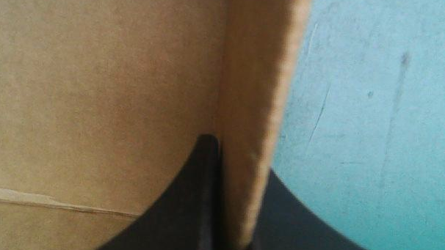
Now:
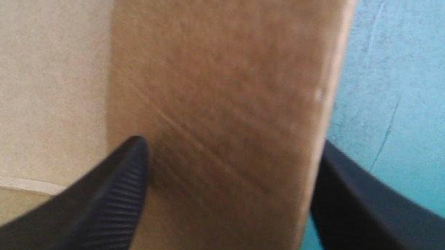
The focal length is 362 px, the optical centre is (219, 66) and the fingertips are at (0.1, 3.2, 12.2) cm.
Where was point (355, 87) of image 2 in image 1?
[300, 78]
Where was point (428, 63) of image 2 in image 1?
[346, 62]
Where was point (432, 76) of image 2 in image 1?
[350, 71]
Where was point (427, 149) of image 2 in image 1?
[348, 120]
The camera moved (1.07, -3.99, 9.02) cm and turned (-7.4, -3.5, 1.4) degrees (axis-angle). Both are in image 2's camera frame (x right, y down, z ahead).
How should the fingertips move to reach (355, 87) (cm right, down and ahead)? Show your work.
Same point in image 1: (300, 78)
Lens distortion: small
Without the rotation = (300, 78) rotated by (7.4, 3.5, -1.4) degrees = (324, 29)
Shift in y = 29 − 87 = -58 px
Pixels from centre = 29 − 66 = -37 px
Depth = (focal length × move down − pixels from centre × move ahead) / shift = (362 × (-3.99) − (-37) × 9.02) / (-58) = (-1444.38 − (-333.74)) / (-58) = -1110.64 / (-58) = 19.1 cm
Right of the camera = (x − centre x) × depth / focal length = (355 − 219) × 19.1 / 362 = 7.2 cm
Down from the camera = (y − centre y) × depth / focal length = (87 − 66) × 19.1 / 362 = 1.1 cm
Offset = (right, down, depth) − fingertips = (7.2, 1.1, 19.1) − (0.1, 3.2, 12.2) = (7.1, -2.1, 6.9) cm
Between the fingers? no
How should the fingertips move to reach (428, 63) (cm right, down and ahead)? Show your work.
Same point in image 1: (346, 62)
Lens distortion: small
Without the rotation = (346, 62) rotated by (7.4, 3.5, -1.4) degrees = (372, 11)
Shift in x = 372 − 428 = -56 px
Pixels from centre = 372 − 219 = 153 px
Depth = (focal length × move right − pixels from centre × move ahead) / shift = (362 × 1.07 − 153 × 9.02) / (-56) = (387.34 − 1380.06) / (-56) = -992.72 / (-56) = 17.7 cm
Right of the camera = (x − centre x) × depth / focal length = (428 − 219) × 17.7 / 362 = 10.2 cm
Down from the camera = (y − centre y) × depth / focal length = (63 − 66) × 17.7 / 362 = -0.1 cm
Offset = (right, down, depth) − fingertips = (10.2, -0.1, 17.7) − (0.1, 3.2, 12.2) = (10.1, -3.3, 5.5) cm
Between the fingers? no
